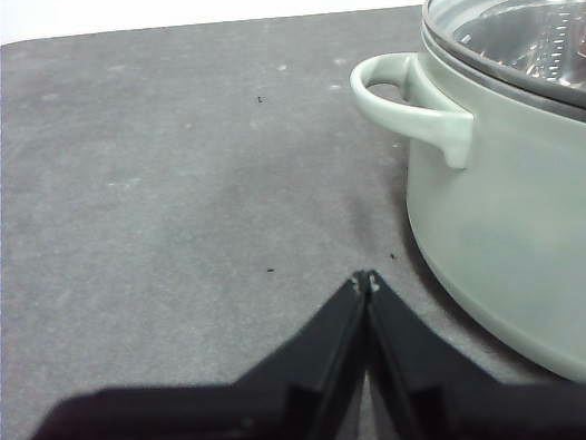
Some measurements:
Q1. For the steamer to end up horizontally centred in the image, which way sideways does it need to move?
Options: left | right
A1. left

Q2. Does moving the gripper forward 3 centimeters result in the fingertips stopping short of the steamer?
Options: No | Yes
A2. Yes

